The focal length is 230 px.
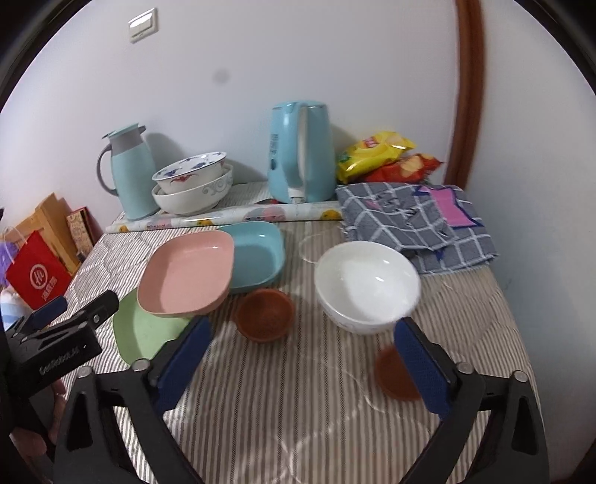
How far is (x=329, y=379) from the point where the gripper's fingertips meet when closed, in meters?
0.142

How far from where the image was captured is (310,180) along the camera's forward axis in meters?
0.419

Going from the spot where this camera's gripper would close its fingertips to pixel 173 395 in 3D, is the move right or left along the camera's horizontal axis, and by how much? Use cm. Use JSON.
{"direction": "left", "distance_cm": 5.0}

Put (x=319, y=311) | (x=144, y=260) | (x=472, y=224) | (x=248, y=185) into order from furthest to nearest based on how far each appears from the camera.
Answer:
(x=248, y=185) → (x=144, y=260) → (x=472, y=224) → (x=319, y=311)

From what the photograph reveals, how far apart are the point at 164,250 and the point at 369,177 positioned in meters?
0.424

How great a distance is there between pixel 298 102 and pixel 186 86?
13.00 inches

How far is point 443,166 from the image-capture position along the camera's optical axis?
0.546m

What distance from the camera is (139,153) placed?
412mm

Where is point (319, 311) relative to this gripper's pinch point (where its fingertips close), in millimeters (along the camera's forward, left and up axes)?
(162, -21, -38)

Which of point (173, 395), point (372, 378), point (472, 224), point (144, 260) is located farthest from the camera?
point (144, 260)

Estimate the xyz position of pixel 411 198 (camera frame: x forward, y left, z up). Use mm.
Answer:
(367, -193, 98)

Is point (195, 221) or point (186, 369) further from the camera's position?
point (195, 221)

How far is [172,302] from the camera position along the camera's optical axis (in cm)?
26.9

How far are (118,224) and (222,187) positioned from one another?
0.324 m

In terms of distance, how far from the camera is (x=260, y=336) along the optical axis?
24.6 centimetres

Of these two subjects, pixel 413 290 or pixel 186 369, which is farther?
pixel 413 290

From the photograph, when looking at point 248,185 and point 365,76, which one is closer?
point 365,76

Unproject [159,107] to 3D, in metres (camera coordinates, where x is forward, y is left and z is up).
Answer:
(0.416, 0.372, 0.378)

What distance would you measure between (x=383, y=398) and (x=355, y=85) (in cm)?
58.9

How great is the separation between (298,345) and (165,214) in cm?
42.5

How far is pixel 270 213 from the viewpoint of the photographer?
0.416m

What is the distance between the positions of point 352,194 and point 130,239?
0.500 metres

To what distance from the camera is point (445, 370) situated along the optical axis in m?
0.065

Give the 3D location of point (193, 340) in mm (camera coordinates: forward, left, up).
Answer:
(88, 48, -38)

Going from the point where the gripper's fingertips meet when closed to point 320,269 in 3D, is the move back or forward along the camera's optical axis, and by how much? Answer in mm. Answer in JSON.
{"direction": "forward", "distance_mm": 136}

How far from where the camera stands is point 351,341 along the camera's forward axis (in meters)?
0.257

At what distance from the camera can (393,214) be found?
35.9 centimetres
